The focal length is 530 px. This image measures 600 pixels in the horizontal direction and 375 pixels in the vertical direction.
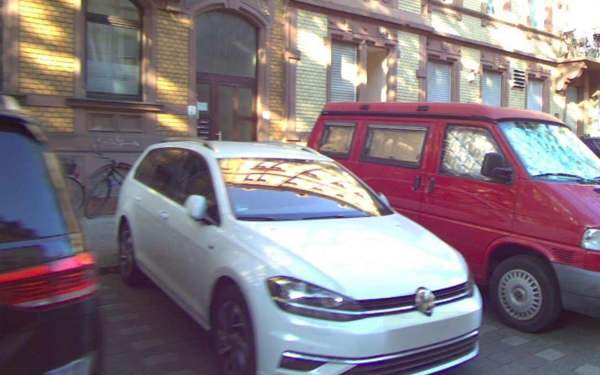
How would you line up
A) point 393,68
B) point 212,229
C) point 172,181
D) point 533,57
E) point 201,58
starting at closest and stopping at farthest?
1. point 212,229
2. point 172,181
3. point 201,58
4. point 393,68
5. point 533,57

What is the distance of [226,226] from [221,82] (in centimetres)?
771

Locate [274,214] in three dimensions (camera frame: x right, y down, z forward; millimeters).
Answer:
(-172, 182, 3765)

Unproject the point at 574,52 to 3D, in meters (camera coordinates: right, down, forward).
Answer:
(9.36, -4.42, 17.10)

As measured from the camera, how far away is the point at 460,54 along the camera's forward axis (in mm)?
14427

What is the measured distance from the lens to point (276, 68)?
37.1ft

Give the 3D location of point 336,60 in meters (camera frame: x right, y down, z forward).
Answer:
(0.87, -2.87, 12.28)

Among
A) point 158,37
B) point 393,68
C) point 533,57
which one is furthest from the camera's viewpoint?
point 533,57

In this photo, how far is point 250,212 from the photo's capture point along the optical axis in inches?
146

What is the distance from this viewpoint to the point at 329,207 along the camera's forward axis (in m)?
3.97

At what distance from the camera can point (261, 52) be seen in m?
11.2

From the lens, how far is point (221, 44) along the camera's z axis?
10.9 meters

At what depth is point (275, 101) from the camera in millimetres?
11374

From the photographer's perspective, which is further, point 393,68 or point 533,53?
point 533,53

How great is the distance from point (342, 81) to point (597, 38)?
10560 mm

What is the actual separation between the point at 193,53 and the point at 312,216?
7398mm

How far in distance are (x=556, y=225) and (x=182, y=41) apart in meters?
8.03

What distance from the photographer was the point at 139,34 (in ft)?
33.0

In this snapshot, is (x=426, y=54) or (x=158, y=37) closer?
(x=158, y=37)

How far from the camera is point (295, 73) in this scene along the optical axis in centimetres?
1140

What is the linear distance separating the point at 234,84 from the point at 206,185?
718cm

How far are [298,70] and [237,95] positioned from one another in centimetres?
145

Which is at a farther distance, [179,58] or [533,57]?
[533,57]
